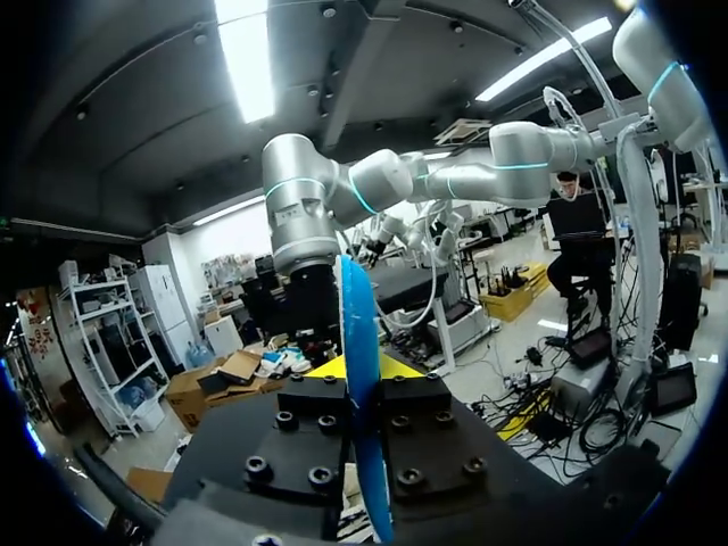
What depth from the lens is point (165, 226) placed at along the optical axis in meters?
3.43

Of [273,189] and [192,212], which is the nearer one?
[273,189]

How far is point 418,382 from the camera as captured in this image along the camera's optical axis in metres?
0.08

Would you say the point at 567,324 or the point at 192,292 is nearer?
the point at 567,324

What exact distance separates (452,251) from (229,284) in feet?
14.10

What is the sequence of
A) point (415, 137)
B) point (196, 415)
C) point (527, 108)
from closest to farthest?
1. point (196, 415)
2. point (527, 108)
3. point (415, 137)

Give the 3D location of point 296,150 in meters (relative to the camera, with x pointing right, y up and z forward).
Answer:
(-0.111, 0.183, 0.337)

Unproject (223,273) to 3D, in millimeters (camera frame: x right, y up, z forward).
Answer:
(-2916, -138, 4298)

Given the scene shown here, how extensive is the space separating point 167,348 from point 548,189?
14.535ft

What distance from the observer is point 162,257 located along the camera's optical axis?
3421 millimetres

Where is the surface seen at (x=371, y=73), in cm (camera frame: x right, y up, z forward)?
(7.2, 280.9, 265.8)

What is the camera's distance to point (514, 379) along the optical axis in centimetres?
114.7

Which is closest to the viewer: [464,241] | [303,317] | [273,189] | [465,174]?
[303,317]

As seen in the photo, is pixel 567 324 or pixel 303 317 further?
pixel 567 324

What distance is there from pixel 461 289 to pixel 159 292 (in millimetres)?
4359

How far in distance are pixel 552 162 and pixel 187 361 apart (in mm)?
4651

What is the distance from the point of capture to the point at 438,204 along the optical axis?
1.35 meters

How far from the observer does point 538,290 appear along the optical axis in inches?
83.87

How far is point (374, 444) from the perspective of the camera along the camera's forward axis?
0.270 ft

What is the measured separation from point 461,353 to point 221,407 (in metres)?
1.72

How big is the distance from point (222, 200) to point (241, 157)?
0.89 metres

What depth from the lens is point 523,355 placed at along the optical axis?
4.533 ft

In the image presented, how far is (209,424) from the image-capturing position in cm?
48.1
